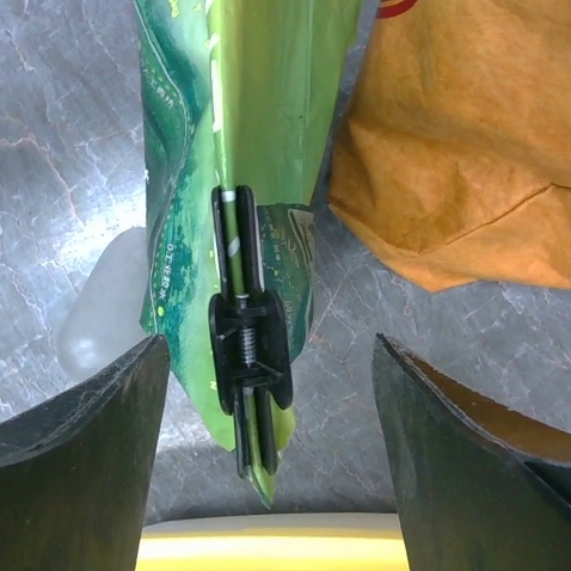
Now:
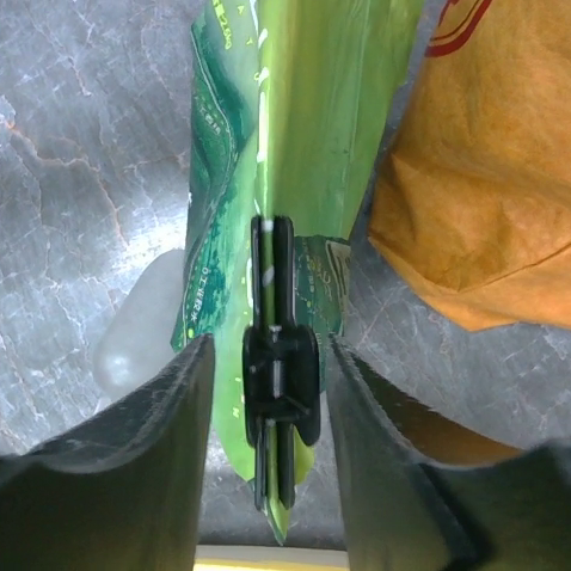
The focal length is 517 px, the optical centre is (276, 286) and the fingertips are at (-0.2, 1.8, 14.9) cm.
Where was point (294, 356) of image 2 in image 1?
[263, 322]
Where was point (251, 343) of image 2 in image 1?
[218, 312]
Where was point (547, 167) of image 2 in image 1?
[500, 125]
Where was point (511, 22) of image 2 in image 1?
out of view
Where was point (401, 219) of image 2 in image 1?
[360, 184]
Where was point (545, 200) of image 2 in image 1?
[499, 158]
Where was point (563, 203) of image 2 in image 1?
[516, 161]
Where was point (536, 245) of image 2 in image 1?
[492, 203]
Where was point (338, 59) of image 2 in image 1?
[287, 22]
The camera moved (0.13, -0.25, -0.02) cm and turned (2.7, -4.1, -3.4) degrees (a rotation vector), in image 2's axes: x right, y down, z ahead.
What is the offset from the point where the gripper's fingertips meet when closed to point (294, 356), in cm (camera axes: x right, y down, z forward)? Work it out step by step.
Same point in image 1: (263, 322)
Lens distortion: small
With the camera's turn undone = (263, 322) rotated by (-2.7, 4.1, 3.4) degrees = (297, 347)
Disparity in y = 347 − 356 = -9 px, too small to triangulate
Depth by eye ≈ 15.9 cm
Right of the camera = (x − centre x) × depth ÷ focal length = (294 − 276) × 15.9 ÷ 517 = 0.6 cm
Down from the camera = (y − centre y) × depth ÷ focal length = (356 − 286) × 15.9 ÷ 517 = 2.2 cm
From the fingertips = (right, down, depth) − fingertips = (0.6, 2.2, 15.9) − (-0.2, 1.8, 14.9) = (0.8, 0.4, 1.0) cm
Between the fingers? maybe
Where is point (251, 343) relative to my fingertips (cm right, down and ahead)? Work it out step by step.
Same point in image 1: (218, 312)
Lens distortion: small
With the camera's turn undone = (218, 312) rotated by (-2.7, 4.1, 3.4) degrees = (253, 334)
Disparity in y = 334 − 343 = -9 px, too small to triangulate
Depth by eye ≈ 16.3 cm
Right of the camera = (x − centre x) × depth ÷ focal length = (251 − 276) × 16.3 ÷ 517 = -0.8 cm
Down from the camera = (y − centre y) × depth ÷ focal length = (343 − 286) × 16.3 ÷ 517 = 1.8 cm
From the fingertips = (right, down, depth) − fingertips = (-0.8, 1.8, 16.3) − (-0.2, 1.8, 14.9) = (-0.6, 0.0, 1.4) cm
Between the fingers? maybe
